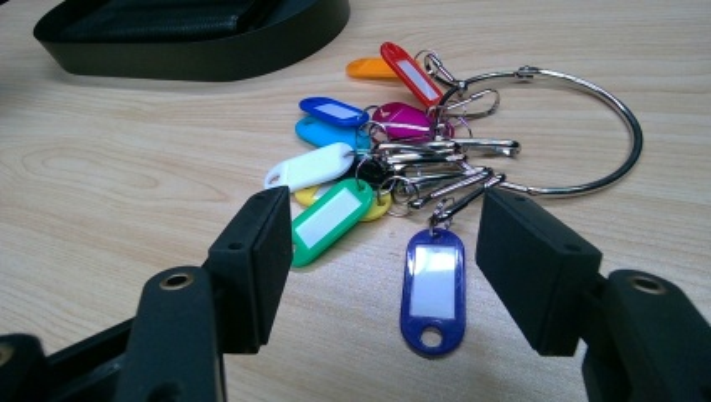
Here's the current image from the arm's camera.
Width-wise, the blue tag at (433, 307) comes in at 2 cm.
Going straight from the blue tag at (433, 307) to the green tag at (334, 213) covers 5 cm.
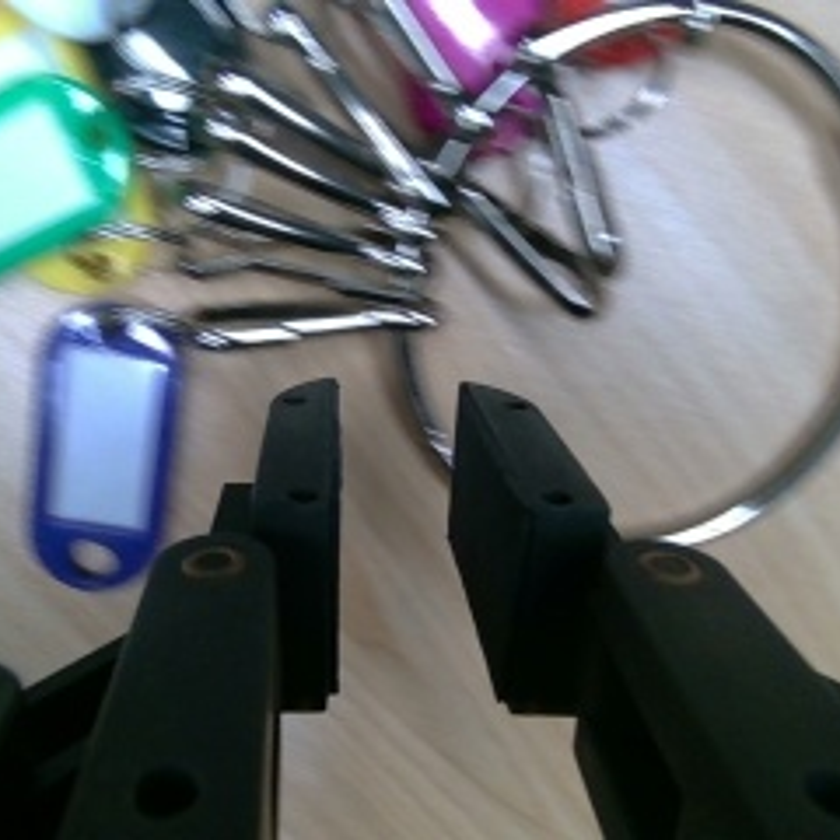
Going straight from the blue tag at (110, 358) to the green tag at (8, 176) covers 3 cm.
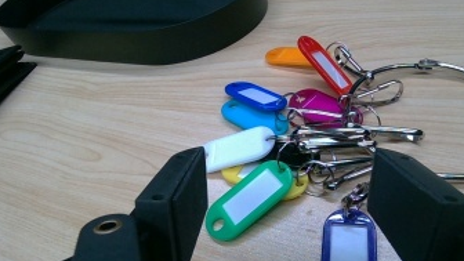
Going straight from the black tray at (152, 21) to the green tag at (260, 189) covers 24 cm.
